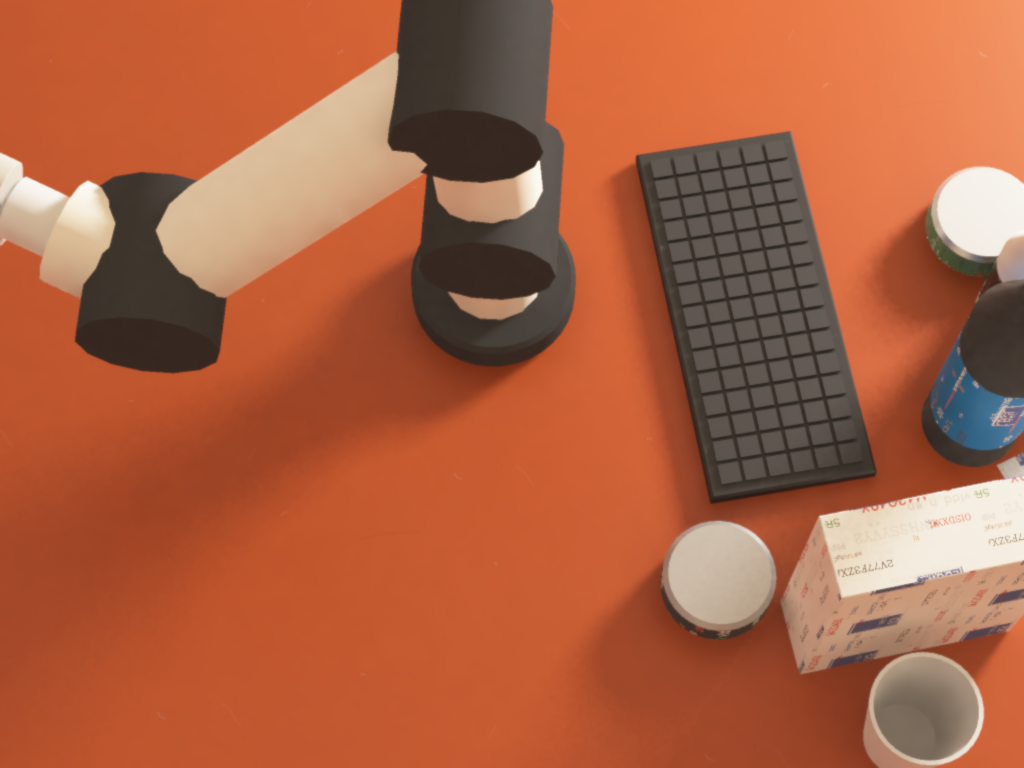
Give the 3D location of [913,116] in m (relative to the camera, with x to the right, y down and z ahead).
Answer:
(0.333, -0.222, 1.742)

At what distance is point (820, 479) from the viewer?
63.49 inches

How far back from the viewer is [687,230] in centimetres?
168.9

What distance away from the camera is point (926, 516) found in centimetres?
139.2

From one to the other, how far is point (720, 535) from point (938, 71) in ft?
1.52

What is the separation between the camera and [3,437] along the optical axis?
1.64 metres

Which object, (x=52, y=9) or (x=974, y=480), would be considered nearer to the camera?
(x=974, y=480)

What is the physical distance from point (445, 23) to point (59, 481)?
530mm

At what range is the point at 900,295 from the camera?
1684 millimetres

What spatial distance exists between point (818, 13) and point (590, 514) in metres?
0.49

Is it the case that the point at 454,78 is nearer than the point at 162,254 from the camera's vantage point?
Yes

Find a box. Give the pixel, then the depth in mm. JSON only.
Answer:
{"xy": [908, 576], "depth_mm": 1377}

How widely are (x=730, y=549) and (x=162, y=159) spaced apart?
569 millimetres

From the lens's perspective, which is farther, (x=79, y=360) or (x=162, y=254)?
(x=79, y=360)

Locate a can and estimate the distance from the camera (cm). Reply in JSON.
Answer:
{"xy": [974, 218], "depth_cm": 167.0}

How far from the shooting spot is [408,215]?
1709mm

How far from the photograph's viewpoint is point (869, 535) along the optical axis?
1388mm

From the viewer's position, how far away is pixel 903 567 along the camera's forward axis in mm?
1380

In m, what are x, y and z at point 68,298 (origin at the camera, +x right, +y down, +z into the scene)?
(-0.356, -0.069, 1.682)
